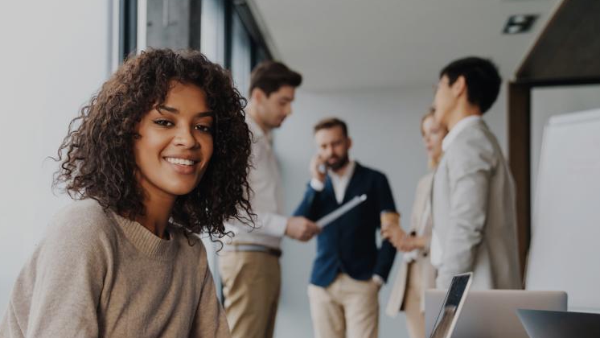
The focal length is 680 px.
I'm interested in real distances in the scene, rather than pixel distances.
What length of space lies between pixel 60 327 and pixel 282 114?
208 cm

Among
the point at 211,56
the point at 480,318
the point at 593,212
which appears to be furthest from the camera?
the point at 211,56

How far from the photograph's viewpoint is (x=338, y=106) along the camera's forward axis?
7.14 m

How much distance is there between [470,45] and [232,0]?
2.08 metres

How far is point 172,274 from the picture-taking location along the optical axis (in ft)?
4.66

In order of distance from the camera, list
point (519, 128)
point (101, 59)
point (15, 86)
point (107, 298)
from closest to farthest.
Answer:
point (107, 298) < point (15, 86) < point (101, 59) < point (519, 128)

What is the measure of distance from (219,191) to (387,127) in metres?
5.59

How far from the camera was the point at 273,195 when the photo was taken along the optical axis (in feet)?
9.53

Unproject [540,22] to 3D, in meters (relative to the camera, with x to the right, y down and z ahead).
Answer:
(1.72, -1.05, 4.86)

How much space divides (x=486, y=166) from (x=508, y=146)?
356 cm

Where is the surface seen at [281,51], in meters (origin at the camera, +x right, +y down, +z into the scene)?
(-0.15, -0.96, 5.52)

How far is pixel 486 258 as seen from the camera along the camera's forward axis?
96.6 inches

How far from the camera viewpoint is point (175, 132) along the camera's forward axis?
1.38 metres

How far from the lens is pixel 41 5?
194 cm

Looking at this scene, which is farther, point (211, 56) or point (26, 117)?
point (211, 56)

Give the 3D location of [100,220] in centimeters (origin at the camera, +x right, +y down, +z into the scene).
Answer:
(-36, 9, 123)

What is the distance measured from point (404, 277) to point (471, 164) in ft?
3.10

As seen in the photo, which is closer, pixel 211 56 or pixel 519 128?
pixel 211 56

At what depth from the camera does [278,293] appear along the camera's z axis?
288cm

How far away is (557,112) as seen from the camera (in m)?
6.71

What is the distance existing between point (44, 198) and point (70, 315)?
3.19 feet

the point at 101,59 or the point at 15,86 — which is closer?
the point at 15,86

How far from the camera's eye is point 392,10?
455 centimetres
